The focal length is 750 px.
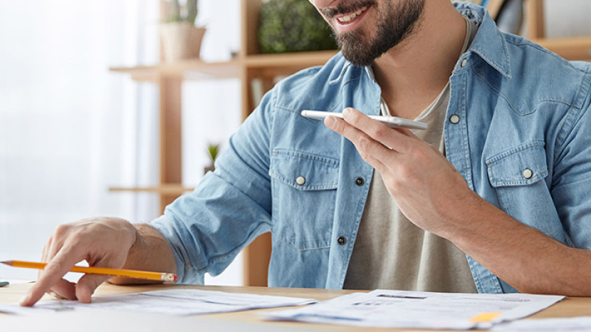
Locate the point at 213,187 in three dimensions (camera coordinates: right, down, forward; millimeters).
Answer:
(-152, 39, 1388)

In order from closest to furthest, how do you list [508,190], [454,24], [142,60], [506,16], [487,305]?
[487,305] < [508,190] < [454,24] < [506,16] < [142,60]

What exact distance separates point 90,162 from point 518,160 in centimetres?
211

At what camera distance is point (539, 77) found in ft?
4.12

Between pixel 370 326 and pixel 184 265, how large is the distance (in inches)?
25.9

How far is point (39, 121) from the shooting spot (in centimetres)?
270

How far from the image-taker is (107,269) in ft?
2.98

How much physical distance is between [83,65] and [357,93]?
5.81 feet

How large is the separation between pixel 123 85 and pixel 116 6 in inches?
12.4

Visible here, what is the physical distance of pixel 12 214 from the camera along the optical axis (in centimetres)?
260

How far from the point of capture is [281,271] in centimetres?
136

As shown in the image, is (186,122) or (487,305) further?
(186,122)

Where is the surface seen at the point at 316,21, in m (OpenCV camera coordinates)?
(0.07, -0.51, 2.63)

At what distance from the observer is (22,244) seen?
2615 millimetres

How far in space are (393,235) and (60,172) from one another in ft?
6.03

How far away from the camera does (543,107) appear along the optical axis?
120 cm

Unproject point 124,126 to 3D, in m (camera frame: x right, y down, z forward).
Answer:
(-0.70, -0.16, 3.10)

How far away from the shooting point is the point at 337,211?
1.30 m

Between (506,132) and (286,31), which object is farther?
(286,31)

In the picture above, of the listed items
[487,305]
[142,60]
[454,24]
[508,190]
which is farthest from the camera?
[142,60]

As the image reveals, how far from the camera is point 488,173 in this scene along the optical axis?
1219mm

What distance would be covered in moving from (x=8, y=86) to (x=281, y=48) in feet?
3.12

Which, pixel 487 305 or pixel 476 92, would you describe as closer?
pixel 487 305
